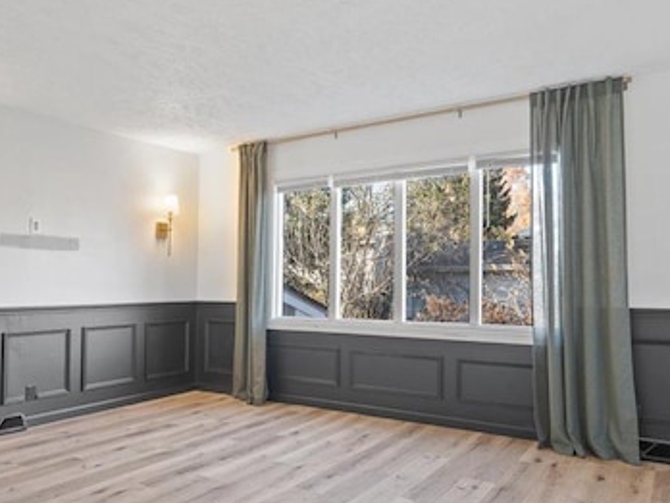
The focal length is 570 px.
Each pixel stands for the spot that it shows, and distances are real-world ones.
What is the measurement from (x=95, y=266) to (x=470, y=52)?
12.2 feet

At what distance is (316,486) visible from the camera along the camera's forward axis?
10.7ft

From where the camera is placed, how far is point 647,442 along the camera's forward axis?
3793 millimetres

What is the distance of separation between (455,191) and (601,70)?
141cm

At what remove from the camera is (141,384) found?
5525 mm

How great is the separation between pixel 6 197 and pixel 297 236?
2.57 m

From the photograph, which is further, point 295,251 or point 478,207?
point 295,251

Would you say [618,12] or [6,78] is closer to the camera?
[618,12]

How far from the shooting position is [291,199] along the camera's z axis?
5778 mm

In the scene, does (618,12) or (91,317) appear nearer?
(618,12)

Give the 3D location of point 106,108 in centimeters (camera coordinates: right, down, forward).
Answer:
(-186, -116, 465)

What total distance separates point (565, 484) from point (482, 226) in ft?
6.90

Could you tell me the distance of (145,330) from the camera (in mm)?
5619

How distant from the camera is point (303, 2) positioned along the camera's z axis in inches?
116

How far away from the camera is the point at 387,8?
9.87ft

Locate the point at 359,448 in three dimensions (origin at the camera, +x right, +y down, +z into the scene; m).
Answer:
(0.17, 1.42, 4.05)

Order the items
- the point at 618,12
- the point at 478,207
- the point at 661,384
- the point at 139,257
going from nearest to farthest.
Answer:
the point at 618,12
the point at 661,384
the point at 478,207
the point at 139,257

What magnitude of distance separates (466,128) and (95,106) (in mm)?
3011

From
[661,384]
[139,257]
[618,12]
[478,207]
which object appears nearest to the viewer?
[618,12]

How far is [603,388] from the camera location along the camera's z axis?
3888 mm

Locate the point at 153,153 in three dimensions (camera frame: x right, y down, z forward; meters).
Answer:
(-1.85, -0.99, 5.77)

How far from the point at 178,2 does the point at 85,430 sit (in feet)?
10.9

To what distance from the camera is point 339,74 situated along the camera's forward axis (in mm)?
3934
